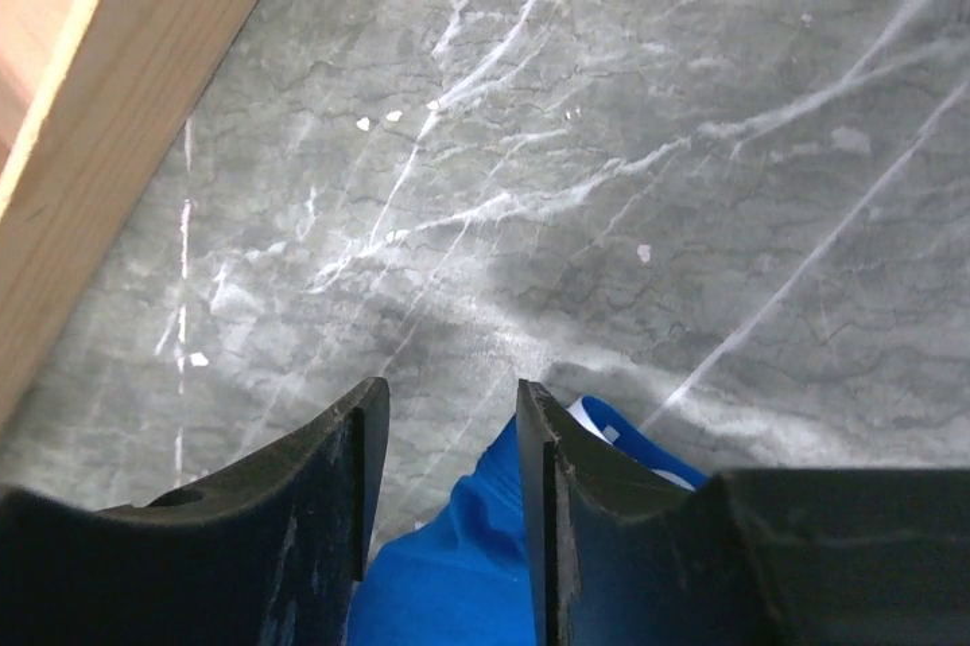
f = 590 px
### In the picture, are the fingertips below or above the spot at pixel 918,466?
In the picture, the fingertips are above the spot at pixel 918,466.

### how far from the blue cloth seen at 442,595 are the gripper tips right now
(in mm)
About 101 mm from the blue cloth seen at 442,595.

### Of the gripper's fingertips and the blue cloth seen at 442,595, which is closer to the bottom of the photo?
The blue cloth seen at 442,595 is closer to the bottom edge than the gripper's fingertips.

